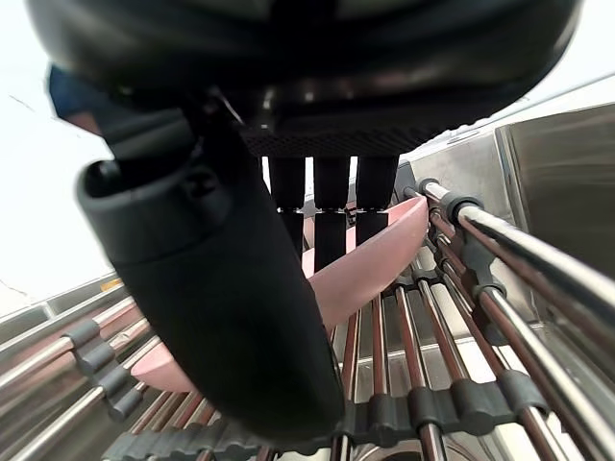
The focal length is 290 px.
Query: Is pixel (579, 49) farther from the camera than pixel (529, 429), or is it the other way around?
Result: pixel (579, 49)
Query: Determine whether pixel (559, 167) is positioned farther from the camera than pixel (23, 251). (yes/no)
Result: No
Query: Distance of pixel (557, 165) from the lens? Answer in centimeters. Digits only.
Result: 20.5
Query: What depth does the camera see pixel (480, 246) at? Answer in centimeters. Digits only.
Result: 9.9
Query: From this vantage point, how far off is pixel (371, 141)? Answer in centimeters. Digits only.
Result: 7.3
